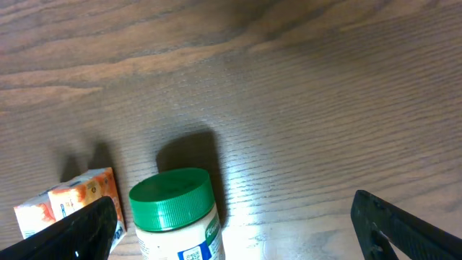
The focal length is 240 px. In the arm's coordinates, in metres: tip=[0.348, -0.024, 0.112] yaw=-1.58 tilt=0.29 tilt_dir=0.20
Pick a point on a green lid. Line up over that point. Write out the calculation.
Green lid: at (172, 199)
Going straight down, the gripper lands at: (237, 148)
Error right in the image ≈ -0.043 m
Error up in the image ≈ -0.023 m
Image right, in the arm's axes = (cos(yaw), sin(yaw)) = (cos(-1.58), sin(-1.58)) = (-0.009, -1.000)
Image up, in the arm's axes = (-sin(yaw), cos(yaw)) = (1.000, -0.009)
Move = error right × image right + error up × image up = -0.043 × (-0.009, -1.000) + (-0.023) × (1.000, -0.009) = (-0.023, 0.043) m
Target = tip + move = (0.348, -0.024) + (-0.023, 0.043) = (0.325, 0.019) m
Length of the move = √((-0.023)² + 0.043²) = 0.049 m
Lined up before moving (within 0.02 m)? 0.049 ≥ 0.02, so no
